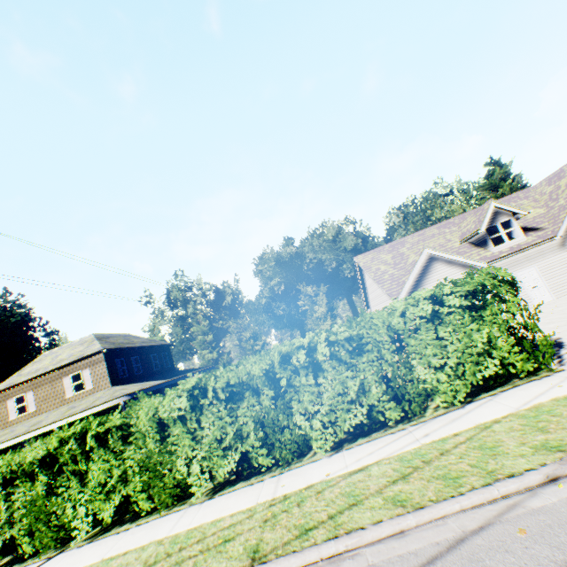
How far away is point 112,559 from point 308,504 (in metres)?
4.93

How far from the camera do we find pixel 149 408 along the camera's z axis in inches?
332

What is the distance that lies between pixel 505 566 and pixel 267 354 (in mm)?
7500

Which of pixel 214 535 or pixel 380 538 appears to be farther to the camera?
pixel 214 535

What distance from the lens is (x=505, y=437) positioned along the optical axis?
5.42 metres

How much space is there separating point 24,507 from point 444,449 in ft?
38.6

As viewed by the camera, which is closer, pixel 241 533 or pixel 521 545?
pixel 521 545

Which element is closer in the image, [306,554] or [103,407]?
[306,554]

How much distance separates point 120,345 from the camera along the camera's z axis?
24.8 meters

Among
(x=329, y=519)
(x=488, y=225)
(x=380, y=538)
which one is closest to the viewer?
(x=380, y=538)

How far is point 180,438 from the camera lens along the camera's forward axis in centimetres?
852

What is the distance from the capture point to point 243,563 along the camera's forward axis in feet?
15.7

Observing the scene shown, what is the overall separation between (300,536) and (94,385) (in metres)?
23.0

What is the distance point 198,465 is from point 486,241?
20.0m

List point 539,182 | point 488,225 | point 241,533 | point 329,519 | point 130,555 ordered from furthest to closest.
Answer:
point 539,182 → point 488,225 → point 130,555 → point 241,533 → point 329,519

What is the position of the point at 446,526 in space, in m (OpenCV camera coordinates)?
(2.35, 3.52, 4.10)

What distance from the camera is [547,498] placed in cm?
392

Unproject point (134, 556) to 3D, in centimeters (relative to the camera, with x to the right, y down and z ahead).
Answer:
(-331, 606, 629)

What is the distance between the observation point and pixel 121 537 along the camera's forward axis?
7492mm

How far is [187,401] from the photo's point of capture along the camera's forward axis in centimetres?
836

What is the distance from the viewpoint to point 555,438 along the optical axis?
4863 millimetres

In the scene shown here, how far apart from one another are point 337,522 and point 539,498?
3000mm

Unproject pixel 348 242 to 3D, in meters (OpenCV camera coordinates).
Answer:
(14.62, -9.25, 63.66)
